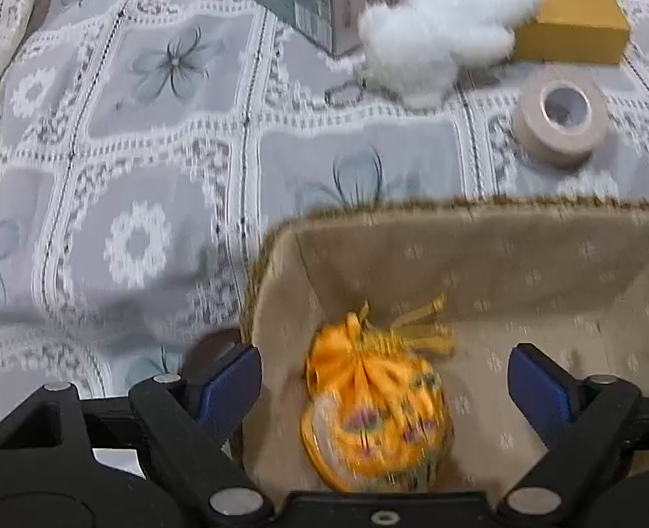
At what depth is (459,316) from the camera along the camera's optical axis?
10.25 inches

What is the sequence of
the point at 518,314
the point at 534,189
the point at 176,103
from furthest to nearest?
the point at 176,103
the point at 518,314
the point at 534,189

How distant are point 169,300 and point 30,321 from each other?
0.099 metres

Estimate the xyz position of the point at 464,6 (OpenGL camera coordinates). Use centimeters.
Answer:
(7.2, 13.8, -23.8)

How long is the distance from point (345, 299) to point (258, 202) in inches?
2.50

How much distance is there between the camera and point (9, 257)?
25.8 centimetres

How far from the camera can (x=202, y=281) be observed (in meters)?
0.248

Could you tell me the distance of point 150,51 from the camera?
0.311 metres

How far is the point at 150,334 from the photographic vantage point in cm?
26.7

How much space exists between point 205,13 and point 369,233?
22.4 cm

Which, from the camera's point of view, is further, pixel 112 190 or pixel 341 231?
pixel 112 190

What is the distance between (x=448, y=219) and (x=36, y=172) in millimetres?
248

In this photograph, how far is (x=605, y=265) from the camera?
0.238m

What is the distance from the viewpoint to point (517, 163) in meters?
0.236

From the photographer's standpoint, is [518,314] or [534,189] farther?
[518,314]

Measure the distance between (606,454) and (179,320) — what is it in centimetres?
22.6

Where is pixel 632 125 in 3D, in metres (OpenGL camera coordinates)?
(0.167, 0.075, -0.231)

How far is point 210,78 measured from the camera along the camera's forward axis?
28.9cm

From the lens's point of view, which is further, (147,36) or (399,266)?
(147,36)

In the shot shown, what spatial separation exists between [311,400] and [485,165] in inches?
5.52

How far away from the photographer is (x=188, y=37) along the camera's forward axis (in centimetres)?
31.4

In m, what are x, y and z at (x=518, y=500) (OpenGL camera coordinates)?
(0.024, -0.031, -0.057)

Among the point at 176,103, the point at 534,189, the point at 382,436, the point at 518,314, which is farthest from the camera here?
the point at 176,103
